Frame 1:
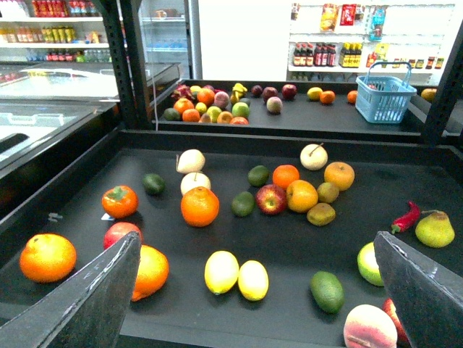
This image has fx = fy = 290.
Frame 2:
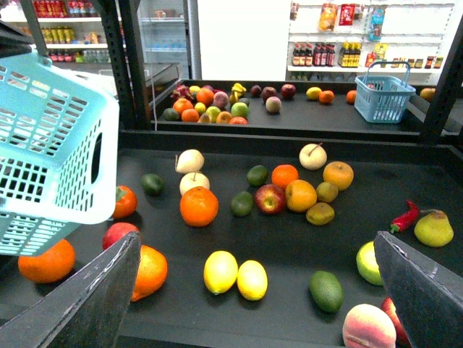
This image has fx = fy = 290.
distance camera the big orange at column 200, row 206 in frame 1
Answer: Somewhere near 70 centimeters.
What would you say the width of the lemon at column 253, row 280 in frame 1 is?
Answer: My estimate is 6 centimeters.
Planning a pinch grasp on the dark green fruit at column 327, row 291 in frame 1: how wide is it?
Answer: 6 centimeters or so.
